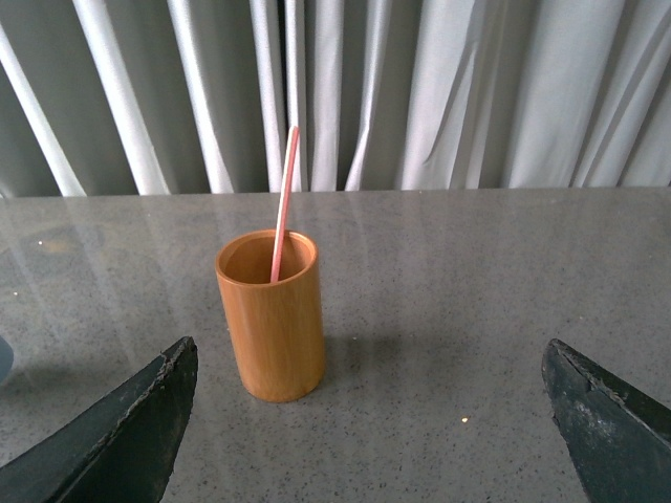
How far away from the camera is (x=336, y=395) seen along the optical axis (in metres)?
0.369

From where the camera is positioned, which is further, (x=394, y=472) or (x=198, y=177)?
(x=198, y=177)

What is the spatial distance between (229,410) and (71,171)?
561mm

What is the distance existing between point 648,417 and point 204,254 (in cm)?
54.6

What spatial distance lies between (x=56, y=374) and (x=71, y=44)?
0.507m

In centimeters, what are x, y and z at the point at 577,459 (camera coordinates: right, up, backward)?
(5.1, -4.3, -8.8)

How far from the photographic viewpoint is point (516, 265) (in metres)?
0.528

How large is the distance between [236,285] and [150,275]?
0.935 feet

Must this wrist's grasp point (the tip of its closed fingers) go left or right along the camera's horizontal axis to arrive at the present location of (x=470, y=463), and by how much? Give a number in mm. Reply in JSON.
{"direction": "right", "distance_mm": 94}

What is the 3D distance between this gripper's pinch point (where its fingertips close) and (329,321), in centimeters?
35.3

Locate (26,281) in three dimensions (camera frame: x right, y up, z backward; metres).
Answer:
(-0.389, -0.032, -0.521)

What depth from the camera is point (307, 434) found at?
1.107 ft

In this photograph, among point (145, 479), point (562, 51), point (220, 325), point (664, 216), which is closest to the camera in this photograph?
point (145, 479)

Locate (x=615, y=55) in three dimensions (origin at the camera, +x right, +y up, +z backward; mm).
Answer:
(392, 282, -578)

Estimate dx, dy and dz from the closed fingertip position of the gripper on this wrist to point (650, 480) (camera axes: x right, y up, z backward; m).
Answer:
(0.045, -0.015, 0.030)

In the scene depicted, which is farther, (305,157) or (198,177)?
(198,177)

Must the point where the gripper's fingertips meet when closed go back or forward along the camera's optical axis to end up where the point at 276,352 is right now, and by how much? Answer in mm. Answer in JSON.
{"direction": "forward", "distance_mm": 229}

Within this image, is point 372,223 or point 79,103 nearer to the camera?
point 372,223

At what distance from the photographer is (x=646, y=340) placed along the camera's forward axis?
416 millimetres

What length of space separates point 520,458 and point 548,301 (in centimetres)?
21.0

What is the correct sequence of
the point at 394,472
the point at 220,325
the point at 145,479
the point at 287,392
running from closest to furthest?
the point at 145,479 < the point at 394,472 < the point at 287,392 < the point at 220,325

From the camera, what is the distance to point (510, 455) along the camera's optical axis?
1.047 ft

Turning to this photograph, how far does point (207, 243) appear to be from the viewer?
588mm

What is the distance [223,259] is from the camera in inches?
12.96

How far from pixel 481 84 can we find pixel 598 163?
249 millimetres

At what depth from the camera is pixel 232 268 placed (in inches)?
13.31

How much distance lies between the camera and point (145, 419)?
0.248ft
